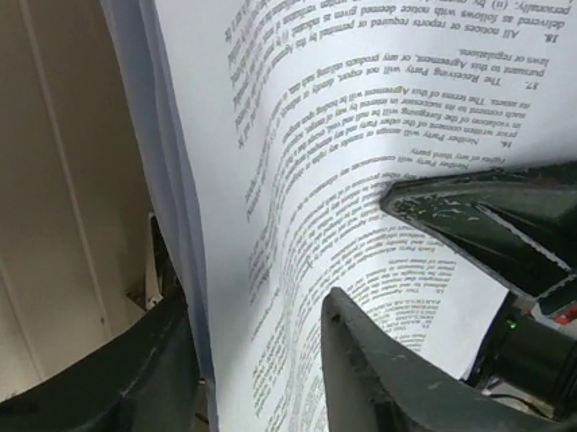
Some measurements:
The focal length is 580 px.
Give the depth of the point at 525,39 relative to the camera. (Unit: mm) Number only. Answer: 190
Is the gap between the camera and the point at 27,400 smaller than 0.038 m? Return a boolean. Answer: False
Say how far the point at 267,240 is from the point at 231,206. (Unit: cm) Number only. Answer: 2.9
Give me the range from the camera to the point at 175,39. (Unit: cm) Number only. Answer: 10.2
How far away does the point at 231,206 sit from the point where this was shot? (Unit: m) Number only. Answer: 0.132
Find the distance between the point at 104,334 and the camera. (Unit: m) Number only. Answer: 0.159
